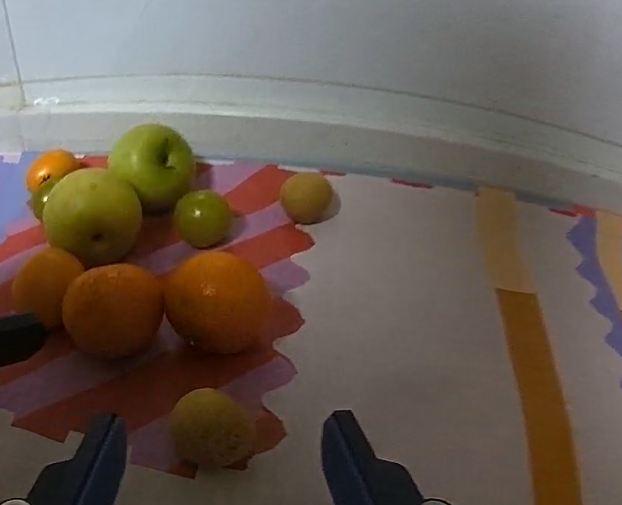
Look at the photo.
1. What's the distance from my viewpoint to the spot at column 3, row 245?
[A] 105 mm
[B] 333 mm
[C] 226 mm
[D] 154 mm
[C] 226 mm
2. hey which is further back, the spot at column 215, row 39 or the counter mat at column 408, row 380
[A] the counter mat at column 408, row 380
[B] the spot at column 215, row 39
[B] the spot at column 215, row 39
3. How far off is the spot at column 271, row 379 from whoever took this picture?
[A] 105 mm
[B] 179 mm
[B] 179 mm
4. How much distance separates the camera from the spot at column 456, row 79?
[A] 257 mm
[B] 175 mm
[A] 257 mm
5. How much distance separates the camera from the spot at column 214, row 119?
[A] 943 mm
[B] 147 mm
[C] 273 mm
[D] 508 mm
[C] 273 mm
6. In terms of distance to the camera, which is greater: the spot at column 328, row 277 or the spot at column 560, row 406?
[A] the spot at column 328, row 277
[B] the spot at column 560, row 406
[A] the spot at column 328, row 277
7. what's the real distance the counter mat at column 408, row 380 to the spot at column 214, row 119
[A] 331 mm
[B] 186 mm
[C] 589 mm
[B] 186 mm
